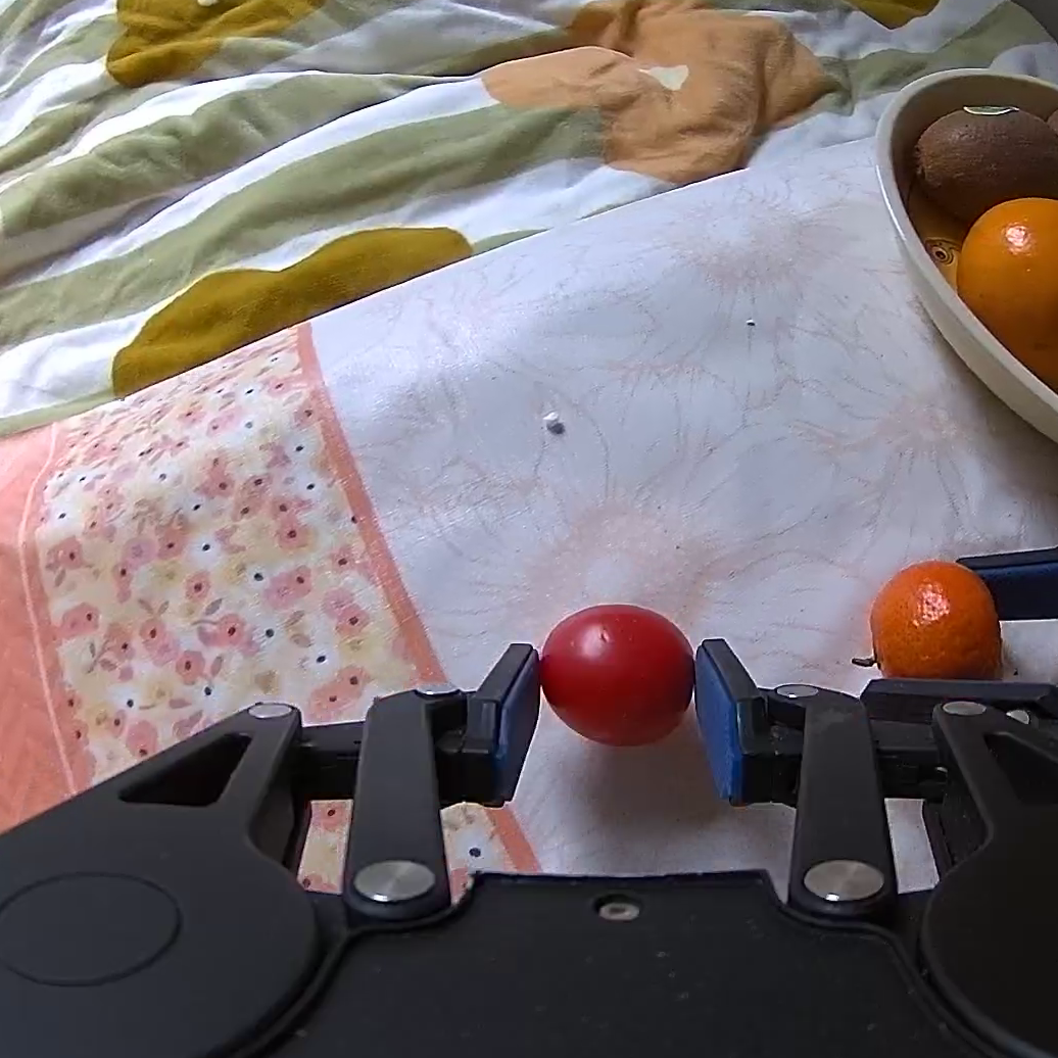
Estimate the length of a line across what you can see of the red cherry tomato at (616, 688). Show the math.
Physical size: about 2.9 cm
Edges: (616, 605), (616, 744)
Size in the image = 744 - 605 = 139 px
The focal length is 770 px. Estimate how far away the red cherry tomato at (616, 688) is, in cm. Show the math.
Distance from the camera = focal length * physical size / size in the image = 770 * 2.9 / 139 = 16.1 cm
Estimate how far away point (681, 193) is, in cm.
28.5
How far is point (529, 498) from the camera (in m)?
0.205
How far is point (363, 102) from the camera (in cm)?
53.6
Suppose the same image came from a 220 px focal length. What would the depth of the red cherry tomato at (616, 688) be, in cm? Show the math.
Distance from the camera = focal length * physical size / size in the image = 220 * 2.9 / 139 = 4.6 cm
